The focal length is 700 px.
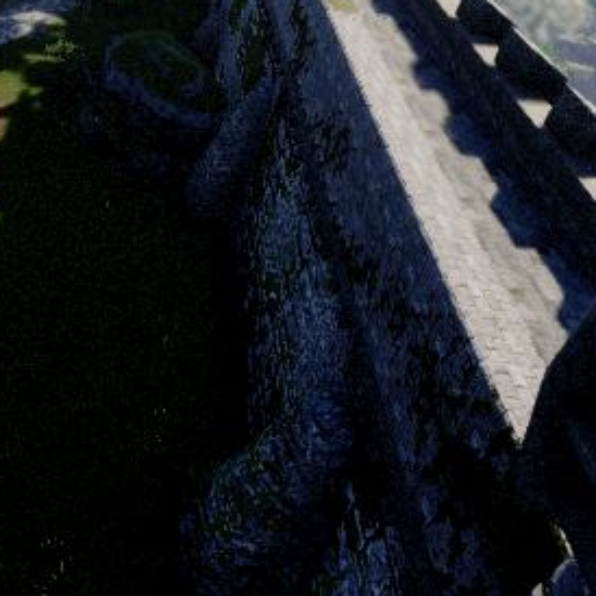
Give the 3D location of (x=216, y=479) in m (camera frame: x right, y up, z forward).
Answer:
(-1.92, -3.83, 16.45)

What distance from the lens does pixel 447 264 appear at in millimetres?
10940

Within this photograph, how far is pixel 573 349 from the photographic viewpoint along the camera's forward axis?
3.21m

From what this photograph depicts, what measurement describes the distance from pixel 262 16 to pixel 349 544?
20412 millimetres

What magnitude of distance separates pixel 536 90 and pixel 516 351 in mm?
9660

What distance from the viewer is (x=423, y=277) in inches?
443

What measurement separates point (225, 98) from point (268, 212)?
371 inches

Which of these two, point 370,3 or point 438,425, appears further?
point 370,3

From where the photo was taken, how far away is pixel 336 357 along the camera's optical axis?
15410 mm

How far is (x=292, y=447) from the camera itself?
575 inches

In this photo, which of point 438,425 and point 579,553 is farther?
point 438,425

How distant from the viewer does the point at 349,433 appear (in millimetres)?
14268

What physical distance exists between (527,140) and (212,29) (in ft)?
81.4

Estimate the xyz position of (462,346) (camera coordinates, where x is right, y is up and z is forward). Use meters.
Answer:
(2.09, -0.53, 10.10)

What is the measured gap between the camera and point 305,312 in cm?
1749

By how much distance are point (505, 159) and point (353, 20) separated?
508 cm

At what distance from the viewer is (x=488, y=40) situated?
19177 millimetres

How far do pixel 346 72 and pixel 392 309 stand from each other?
6.15 meters

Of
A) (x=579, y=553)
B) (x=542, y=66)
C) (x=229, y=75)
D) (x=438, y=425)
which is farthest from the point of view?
(x=229, y=75)

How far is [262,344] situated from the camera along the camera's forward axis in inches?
810

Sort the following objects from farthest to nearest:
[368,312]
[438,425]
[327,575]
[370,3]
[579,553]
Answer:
[370,3], [327,575], [368,312], [438,425], [579,553]

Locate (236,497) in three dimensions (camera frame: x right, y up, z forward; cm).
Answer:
(-142, -397, 1570)

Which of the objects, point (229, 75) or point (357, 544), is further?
point (229, 75)
